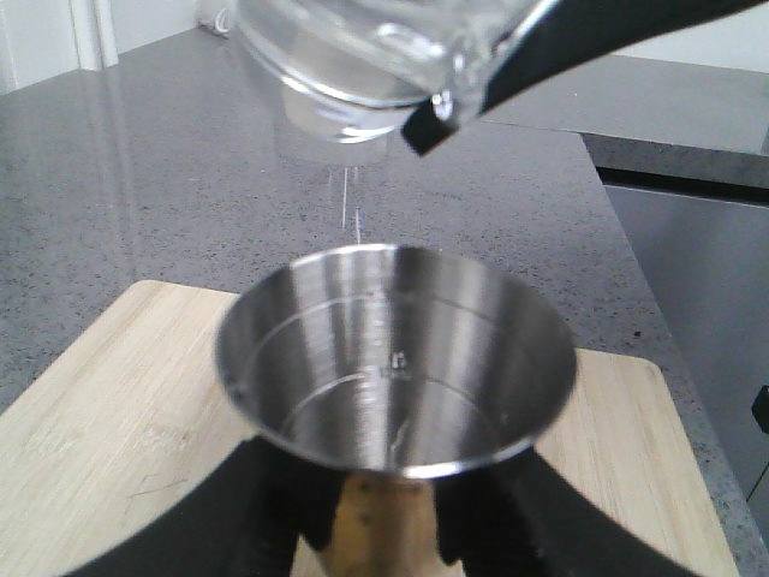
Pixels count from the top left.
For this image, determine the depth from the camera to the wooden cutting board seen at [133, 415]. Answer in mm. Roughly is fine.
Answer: Maybe 242 mm.
